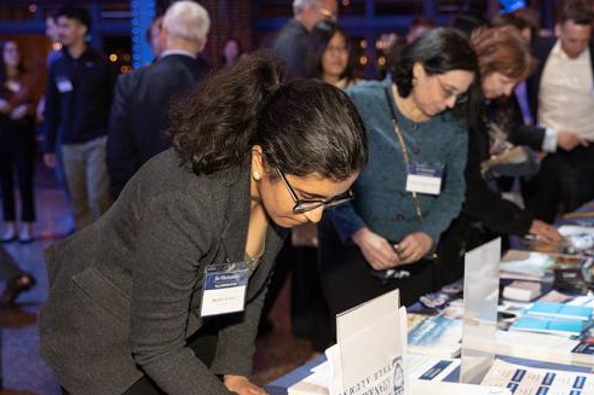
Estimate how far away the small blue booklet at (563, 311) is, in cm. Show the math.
Endpoints: (526, 308), (593, 314)
Actual span ~ 16.6 cm
Span in pixels = sqrt((593 - 526)**2 + (314 - 308)**2) = 67 px
Focal length ~ 950 px
Distance = focal length * actual span / span in pixels = 950 * 16.6 / 67 = 235.4 cm
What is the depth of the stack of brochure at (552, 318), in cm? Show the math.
Endpoints: (517, 316), (593, 323)
Actual span ~ 18.3 cm
Span in pixels = sqrt((593 - 517)**2 + (323 - 316)**2) = 76 px
Distance = focal length * actual span / span in pixels = 950 * 18.3 / 76 = 228.8 cm
